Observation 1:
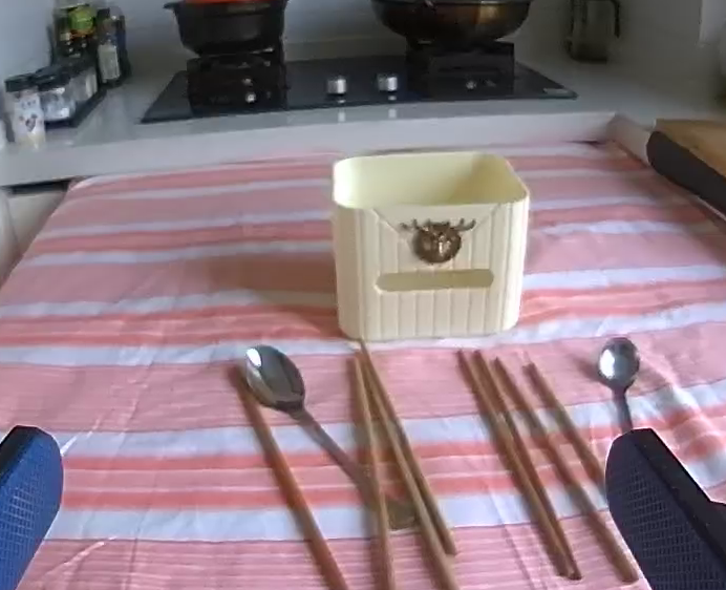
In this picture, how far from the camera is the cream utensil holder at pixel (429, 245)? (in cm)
50.8 cm
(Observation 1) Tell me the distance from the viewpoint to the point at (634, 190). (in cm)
82.9 cm
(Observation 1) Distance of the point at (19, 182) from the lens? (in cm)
90.9 cm
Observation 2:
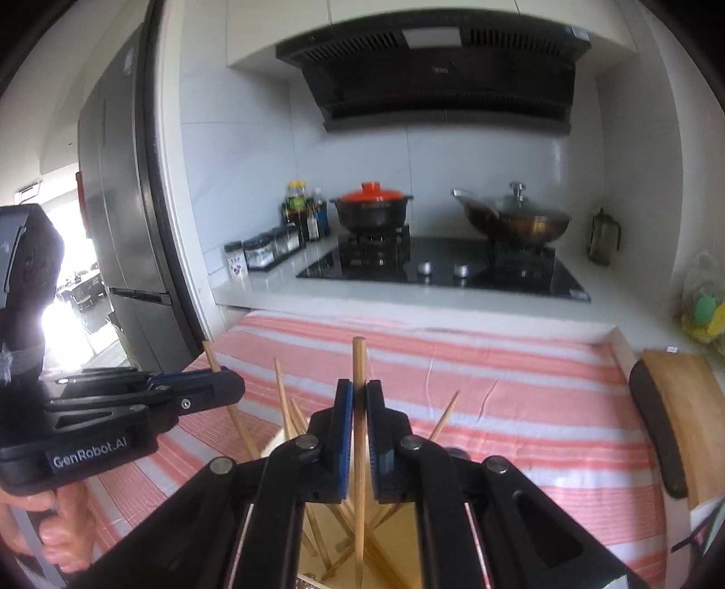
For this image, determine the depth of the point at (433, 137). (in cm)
82.7 cm
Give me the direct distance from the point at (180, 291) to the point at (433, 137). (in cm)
98.3 cm
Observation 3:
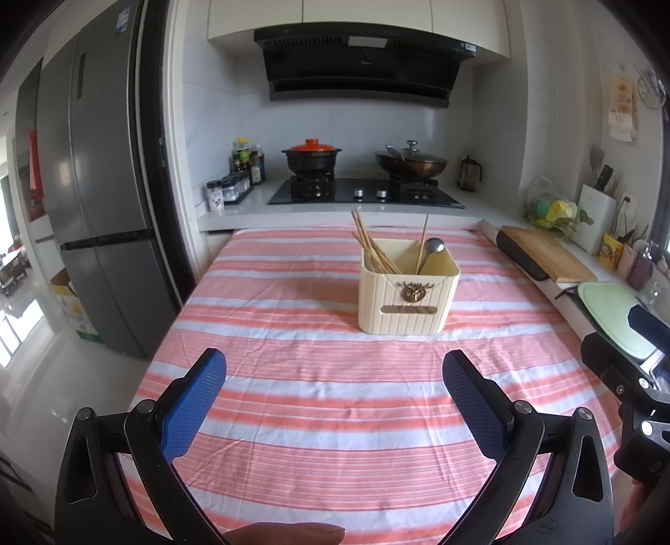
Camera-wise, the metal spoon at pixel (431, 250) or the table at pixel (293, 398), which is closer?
the table
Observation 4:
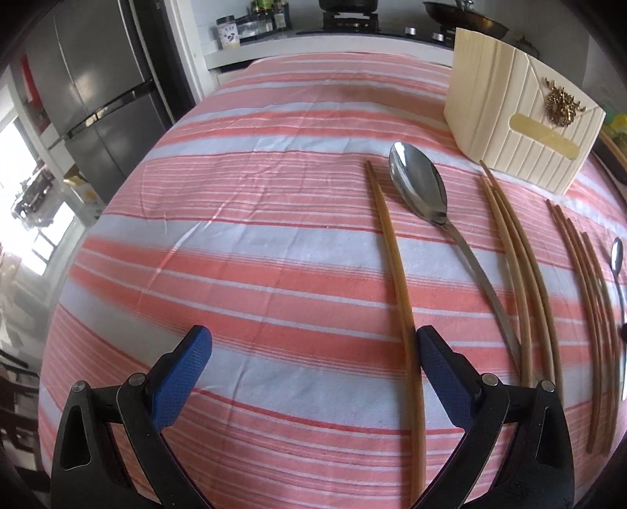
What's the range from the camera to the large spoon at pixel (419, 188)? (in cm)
14.1 cm
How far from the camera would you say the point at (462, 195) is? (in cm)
15.3 cm
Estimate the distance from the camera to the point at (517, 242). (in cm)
12.4 cm
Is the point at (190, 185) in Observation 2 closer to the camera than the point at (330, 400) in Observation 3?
no
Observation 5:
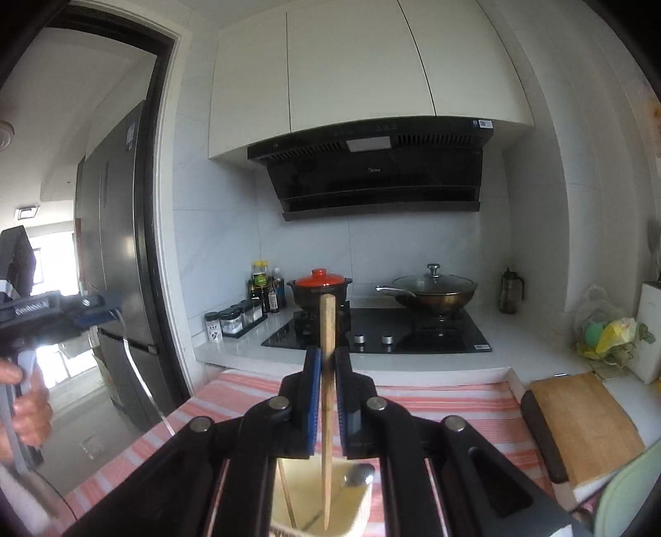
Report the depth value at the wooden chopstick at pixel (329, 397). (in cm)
11.5 cm
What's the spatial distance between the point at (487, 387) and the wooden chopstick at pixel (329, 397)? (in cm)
63.3 cm
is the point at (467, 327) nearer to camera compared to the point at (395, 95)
no
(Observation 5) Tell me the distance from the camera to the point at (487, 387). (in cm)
53.2 cm
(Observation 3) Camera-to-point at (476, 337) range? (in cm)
41.6 cm
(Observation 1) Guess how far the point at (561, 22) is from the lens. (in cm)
143.9 cm
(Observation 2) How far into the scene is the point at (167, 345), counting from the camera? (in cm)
92.9 cm
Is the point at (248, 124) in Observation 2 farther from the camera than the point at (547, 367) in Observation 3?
yes
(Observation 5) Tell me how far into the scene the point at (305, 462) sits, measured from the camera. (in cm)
29.6 cm
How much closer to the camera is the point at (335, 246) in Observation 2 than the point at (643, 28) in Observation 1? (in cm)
24.7 cm
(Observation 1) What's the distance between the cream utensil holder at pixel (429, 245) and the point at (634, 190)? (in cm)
46.5 cm
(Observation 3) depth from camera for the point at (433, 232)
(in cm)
80.2 cm
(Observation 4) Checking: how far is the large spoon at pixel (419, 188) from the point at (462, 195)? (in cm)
4.6 cm
